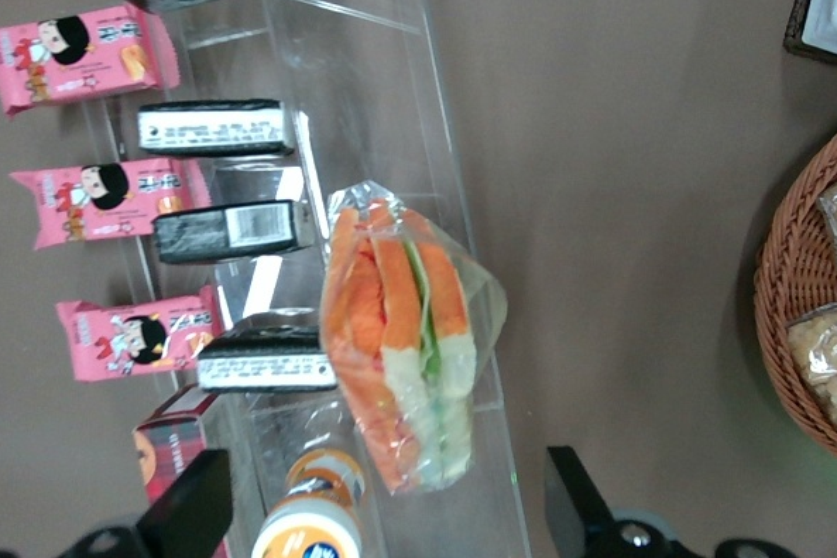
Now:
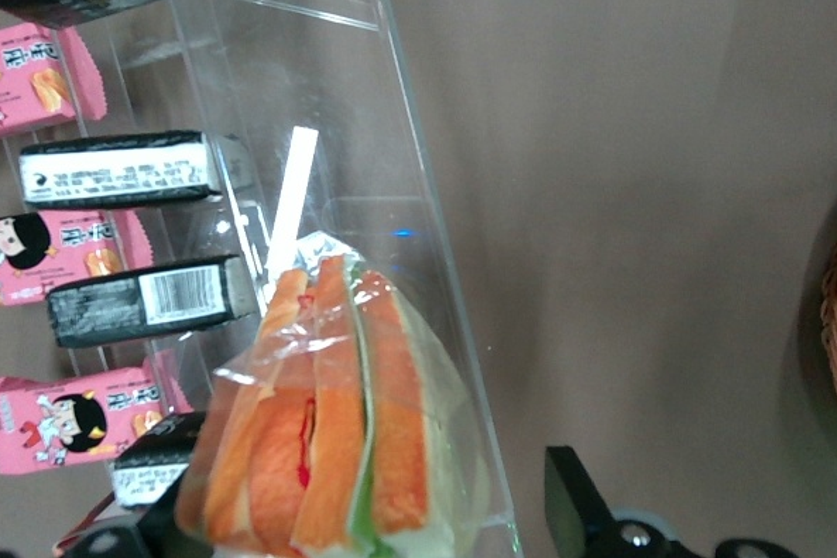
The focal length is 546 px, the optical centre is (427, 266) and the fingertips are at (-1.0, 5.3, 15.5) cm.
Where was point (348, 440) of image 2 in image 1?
[409, 301]
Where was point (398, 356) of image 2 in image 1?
[438, 256]
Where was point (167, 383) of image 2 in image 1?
[219, 309]
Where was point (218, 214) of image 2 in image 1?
[266, 171]
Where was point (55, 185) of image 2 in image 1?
[165, 136]
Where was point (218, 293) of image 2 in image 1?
[287, 224]
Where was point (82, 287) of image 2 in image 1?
[181, 215]
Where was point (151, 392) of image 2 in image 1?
[206, 316]
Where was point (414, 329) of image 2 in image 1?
[446, 243]
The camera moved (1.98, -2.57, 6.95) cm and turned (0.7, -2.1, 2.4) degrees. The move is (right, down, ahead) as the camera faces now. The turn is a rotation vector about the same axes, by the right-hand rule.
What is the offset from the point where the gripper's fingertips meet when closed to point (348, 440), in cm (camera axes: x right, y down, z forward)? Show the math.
Same point in image 1: (409, 301)
Lens distortion: small
With the camera's turn undone = (409, 301) rotated by (-0.7, 2.1, -2.4) degrees = (431, 308)
Parallax in y = 308 - 440 = -132 px
Pixels from centre = 308 - 266 = 42 px
Depth = (focal length * move down - pixels from centre * move ahead) / parallax = (546 * (-2.57) - 42 * 6.95) / (-132) = (-1403.22 - 291.9) / (-132) = -1695.12 / (-132) = 12.8 cm
Right of the camera = (x - centre x) * depth / focal length = (348 - 427) * 12.8 / 546 = -1.9 cm
Down from the camera = (y - centre y) * depth / focal length = (440 - 266) * 12.8 / 546 = 4.1 cm
From the fingertips = (right, down, depth) - fingertips = (-1.9, 4.1, 12.8) - (-1.0, 5.3, 15.5) = (-0.9, -1.2, -2.7) cm
Between the fingers? maybe
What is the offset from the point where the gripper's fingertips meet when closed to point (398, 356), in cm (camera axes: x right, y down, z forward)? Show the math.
Same point in image 1: (438, 256)
Lens distortion: small
With the camera's turn undone = (438, 256) rotated by (-0.7, 2.1, -2.4) degrees = (458, 262)
Parallax in y = 262 - 356 = -94 px
Pixels from centre = 262 - 266 = -4 px
Depth = (focal length * move down - pixels from centre * move ahead) / parallax = (546 * (-2.57) - (-4) * 6.95) / (-94) = (-1403.22 - (-27.8)) / (-94) = -1375.42 / (-94) = 14.6 cm
Right of the camera = (x - centre x) * depth / focal length = (398 - 427) * 14.6 / 546 = -0.8 cm
Down from the camera = (y - centre y) * depth / focal length = (356 - 266) * 14.6 / 546 = 2.4 cm
From the fingertips = (right, down, depth) - fingertips = (-0.8, 2.4, 14.6) - (-1.0, 5.3, 15.5) = (0.2, -2.9, -0.9) cm
Between the fingers? no
